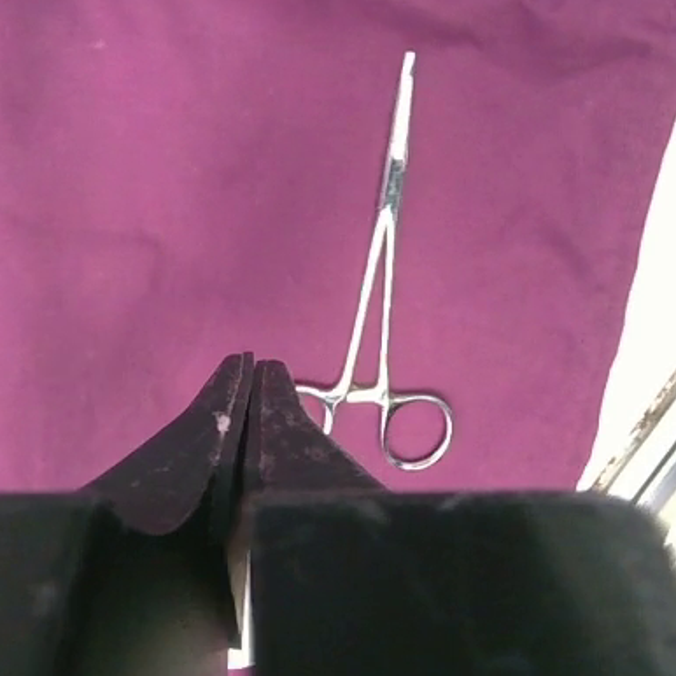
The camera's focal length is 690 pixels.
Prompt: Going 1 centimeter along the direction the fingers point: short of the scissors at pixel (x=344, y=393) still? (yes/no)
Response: yes

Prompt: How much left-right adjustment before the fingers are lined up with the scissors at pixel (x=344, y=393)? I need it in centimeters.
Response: right 2.5 centimeters

